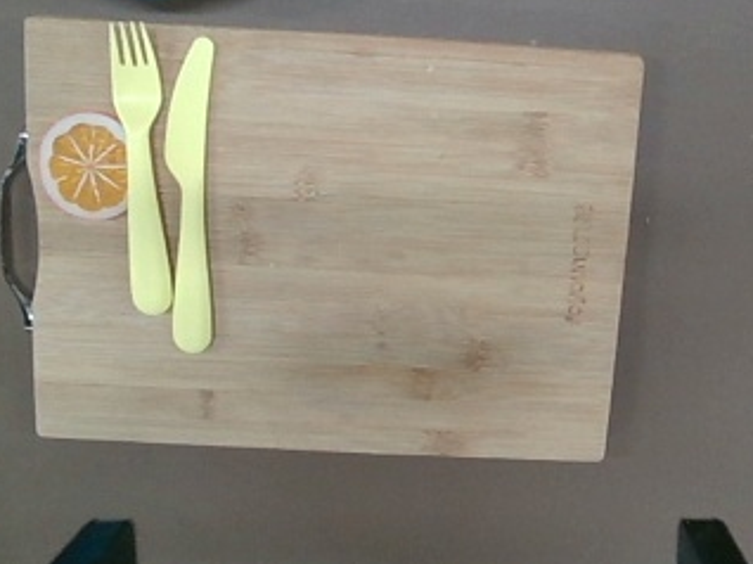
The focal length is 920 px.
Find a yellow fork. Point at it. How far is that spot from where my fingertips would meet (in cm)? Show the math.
Where the fingertips would meet: pixel (409, 539), depth ~ 16.4 cm
Yellow fork: pixel (140, 169), depth ~ 48.8 cm
Forward = object depth - fingertip depth = 48.8 - 16.4 = 32.4 cm
Right of the fingertips ~ -16.3 cm
Down from the fingertips ~ -7.5 cm
Distance = sqrt(forward**2 + right**2 + down**2) = sqrt(32.4**2 + (-16.3)**2 + (-7.5)**2) = 37.0 cm
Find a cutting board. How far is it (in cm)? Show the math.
Location: (387, 242)
Edge pixels: (40, 227), (624, 258)
Size in the image = sqrt((624 - 40)**2 + (258 - 227)**2) = 585 px
True size ~ 32.1 cm
Distance = focal length * true size / size in the image = 920 * 32.1 / 585 = 50.5 cm
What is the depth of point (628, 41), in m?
0.507
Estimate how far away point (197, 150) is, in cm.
49.0
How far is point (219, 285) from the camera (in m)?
0.508
